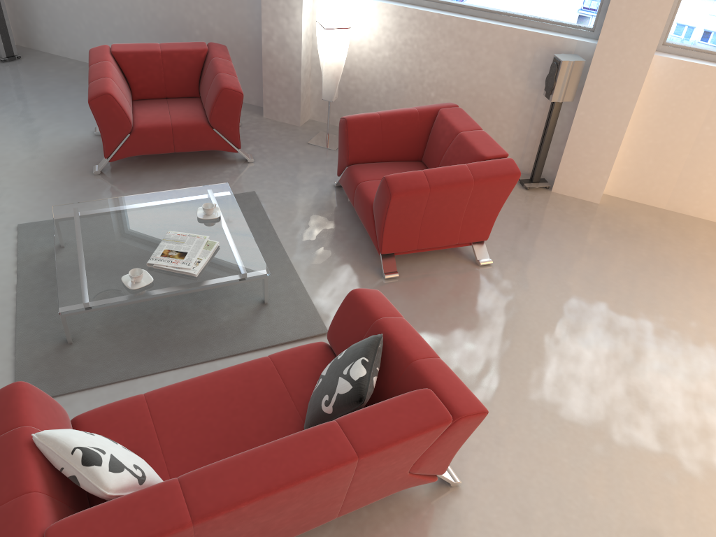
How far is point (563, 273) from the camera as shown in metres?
4.39

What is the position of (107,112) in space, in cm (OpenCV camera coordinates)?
(-189, -117, 467)

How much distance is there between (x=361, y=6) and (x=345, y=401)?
3919mm

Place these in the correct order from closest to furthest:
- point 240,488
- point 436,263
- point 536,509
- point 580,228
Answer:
point 240,488
point 536,509
point 436,263
point 580,228

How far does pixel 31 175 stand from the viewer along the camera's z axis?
16.0ft

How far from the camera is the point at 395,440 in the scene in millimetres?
2265

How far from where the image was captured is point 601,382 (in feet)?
11.8

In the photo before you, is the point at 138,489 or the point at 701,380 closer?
the point at 138,489

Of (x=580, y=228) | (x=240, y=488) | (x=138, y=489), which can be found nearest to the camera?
(x=240, y=488)

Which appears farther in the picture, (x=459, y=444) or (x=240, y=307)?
(x=240, y=307)

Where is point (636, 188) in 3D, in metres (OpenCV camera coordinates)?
(2.34, -0.67, 5.22)

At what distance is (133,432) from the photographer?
261 centimetres

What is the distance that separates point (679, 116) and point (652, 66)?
45 cm

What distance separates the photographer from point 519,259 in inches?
176

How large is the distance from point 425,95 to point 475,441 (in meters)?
3.34

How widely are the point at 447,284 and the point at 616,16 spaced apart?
2268 millimetres

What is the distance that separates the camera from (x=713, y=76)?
14.9ft

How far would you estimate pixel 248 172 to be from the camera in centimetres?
518

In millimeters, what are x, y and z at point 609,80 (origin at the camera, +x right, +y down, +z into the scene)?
(1883, -1407, 4646)

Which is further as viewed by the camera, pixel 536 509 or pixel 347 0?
pixel 347 0

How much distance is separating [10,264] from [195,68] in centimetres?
230

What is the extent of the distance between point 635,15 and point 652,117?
86 centimetres

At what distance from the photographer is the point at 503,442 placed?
319 centimetres
